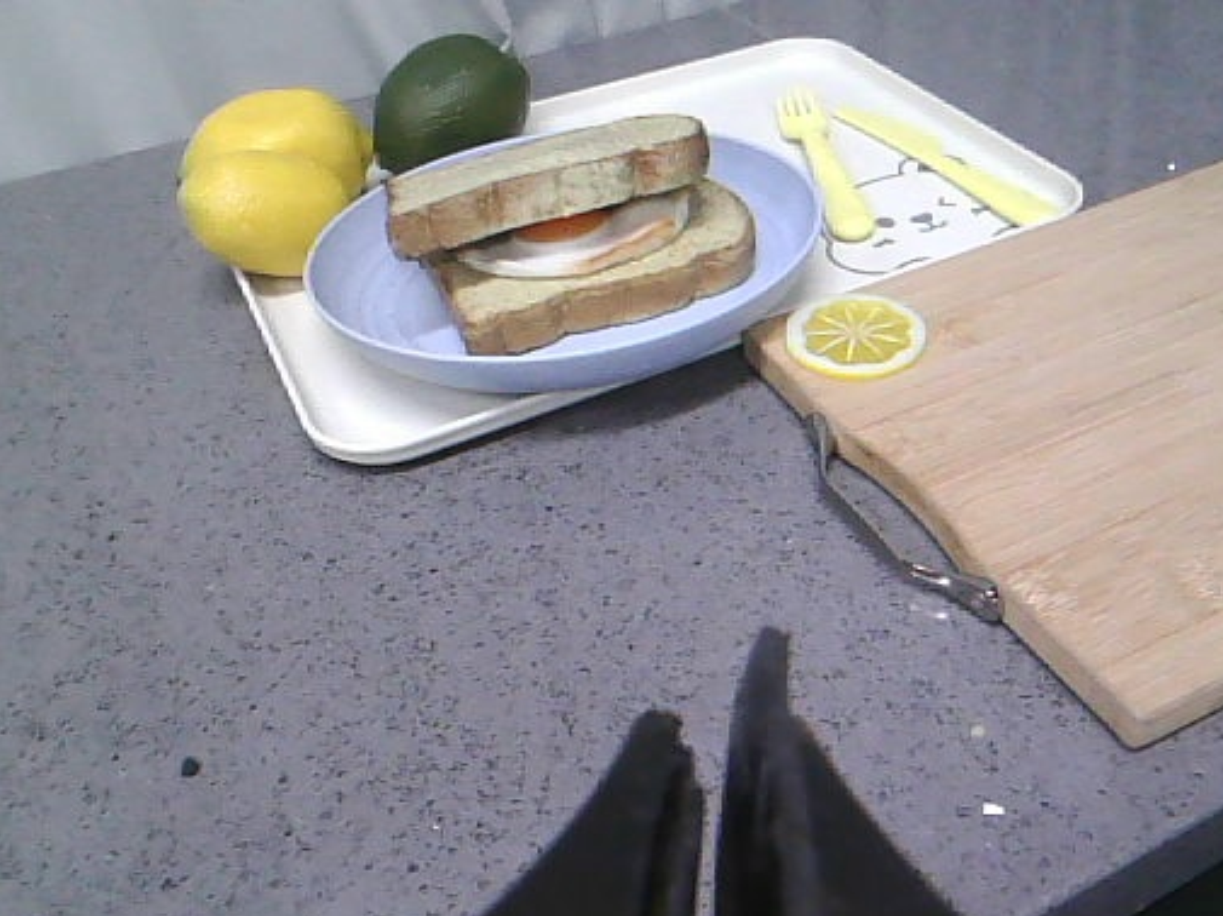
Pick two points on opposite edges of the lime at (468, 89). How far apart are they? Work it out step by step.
Actual size ≈ 8.1 cm
Edge pixels: (375, 120), (527, 70)
Apparent size = √((527 − 375)² + (120 − 70)²) = 160 px
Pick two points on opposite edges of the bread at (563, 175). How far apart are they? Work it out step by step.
Actual size ≈ 13.4 cm
Edge pixels: (388, 221), (706, 138)
Apparent size = √((706 − 388)² + (221 − 138)²) = 329 px
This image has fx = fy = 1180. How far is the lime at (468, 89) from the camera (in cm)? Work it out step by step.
Distance from the camera = focal length × actual size ÷ apparent size = 1180 × 8.1 ÷ 160 = 59.7 cm
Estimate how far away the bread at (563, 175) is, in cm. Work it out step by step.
Distance from the camera = focal length × actual size ÷ apparent size = 1180 × 13.4 ÷ 329 = 48.1 cm
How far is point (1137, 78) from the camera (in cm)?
69.2
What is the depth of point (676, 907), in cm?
9.7
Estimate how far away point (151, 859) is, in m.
0.339
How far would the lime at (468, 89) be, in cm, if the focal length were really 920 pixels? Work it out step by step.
Distance from the camera = focal length × actual size ÷ apparent size = 920 × 8.1 ÷ 160 = 46.6 cm
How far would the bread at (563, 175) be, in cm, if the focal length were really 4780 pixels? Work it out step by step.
Distance from the camera = focal length × actual size ÷ apparent size = 4780 × 13.4 ÷ 329 = 194.7 cm
